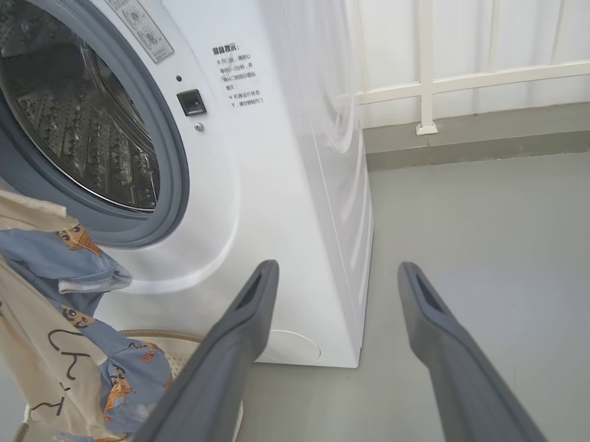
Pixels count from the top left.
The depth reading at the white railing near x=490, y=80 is 83 cm.
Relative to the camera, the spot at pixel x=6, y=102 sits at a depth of 45 cm.
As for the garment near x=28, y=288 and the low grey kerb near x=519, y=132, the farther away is the low grey kerb.
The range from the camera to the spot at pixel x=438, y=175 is 86 cm.
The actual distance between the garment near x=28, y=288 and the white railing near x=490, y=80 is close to 111 cm.
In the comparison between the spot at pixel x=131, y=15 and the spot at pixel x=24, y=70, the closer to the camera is the spot at pixel x=131, y=15.
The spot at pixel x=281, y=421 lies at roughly 46 cm from the camera.
